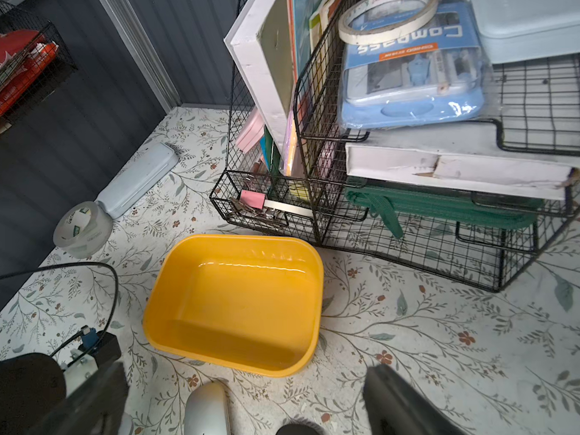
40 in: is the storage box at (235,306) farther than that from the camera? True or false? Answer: False
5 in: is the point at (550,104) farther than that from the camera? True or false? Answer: True
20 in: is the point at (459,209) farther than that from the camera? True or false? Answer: False
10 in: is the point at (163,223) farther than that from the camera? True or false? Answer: True
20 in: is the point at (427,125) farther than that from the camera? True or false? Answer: False
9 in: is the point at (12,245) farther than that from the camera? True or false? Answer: True
